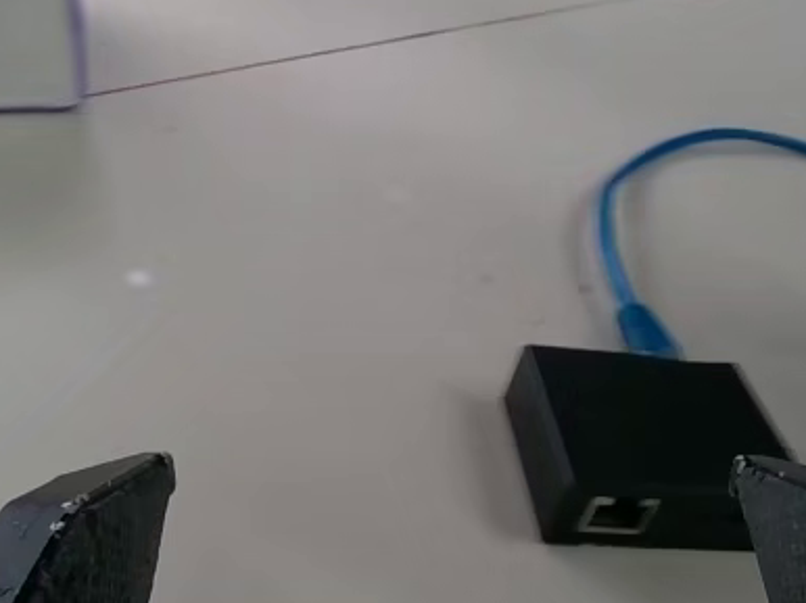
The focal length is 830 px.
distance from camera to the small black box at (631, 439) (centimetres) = 17
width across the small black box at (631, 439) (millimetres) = 58
